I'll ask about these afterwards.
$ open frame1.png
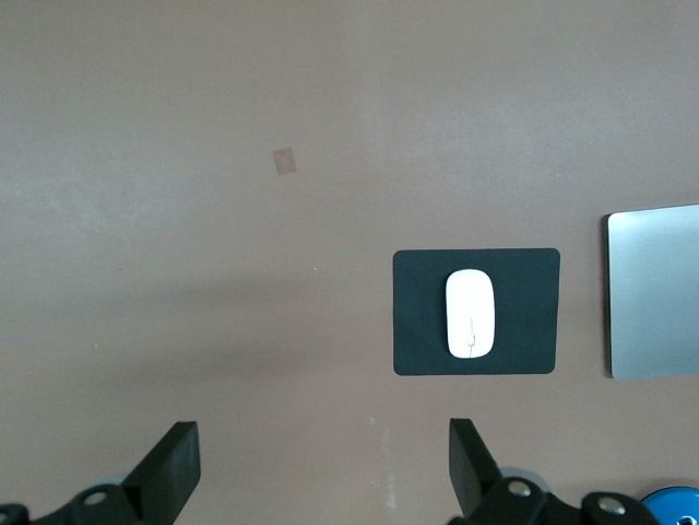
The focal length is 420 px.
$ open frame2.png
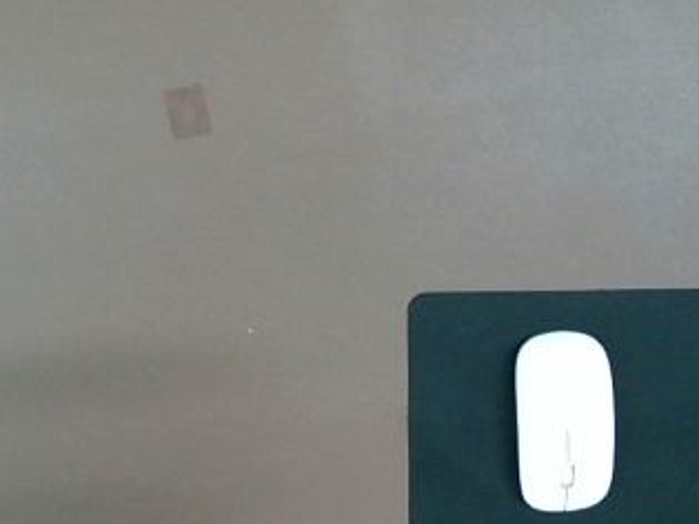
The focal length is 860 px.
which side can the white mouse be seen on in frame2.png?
right
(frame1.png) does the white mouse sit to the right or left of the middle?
right
